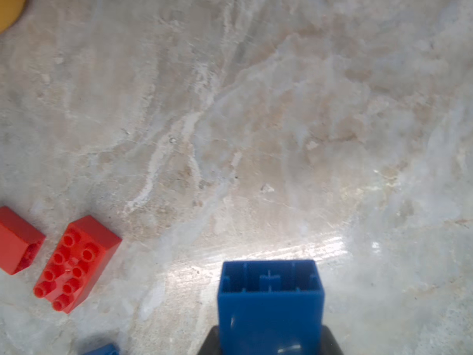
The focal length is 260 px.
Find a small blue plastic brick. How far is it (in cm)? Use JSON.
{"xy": [270, 295], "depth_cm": 7.6}
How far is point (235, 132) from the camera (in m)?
0.182
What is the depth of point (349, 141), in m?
0.178
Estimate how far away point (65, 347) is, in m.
0.229
